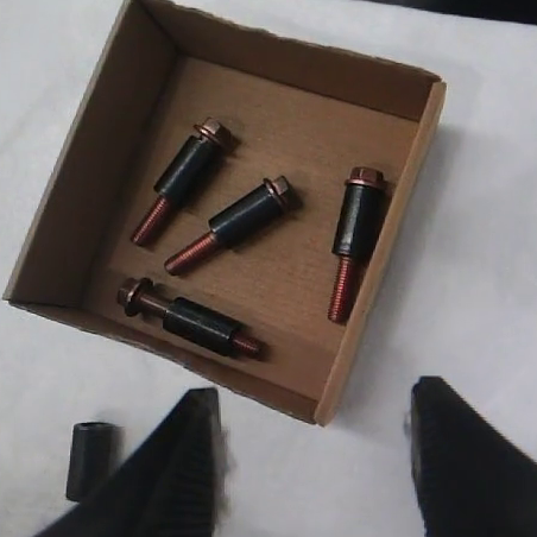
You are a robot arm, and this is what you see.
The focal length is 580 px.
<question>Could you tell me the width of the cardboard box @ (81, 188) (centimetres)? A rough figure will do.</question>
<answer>15 centimetres</answer>
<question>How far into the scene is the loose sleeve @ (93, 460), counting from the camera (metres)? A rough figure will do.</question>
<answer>0.28 metres</answer>
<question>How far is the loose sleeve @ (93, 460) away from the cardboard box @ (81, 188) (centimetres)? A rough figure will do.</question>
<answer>13 centimetres</answer>
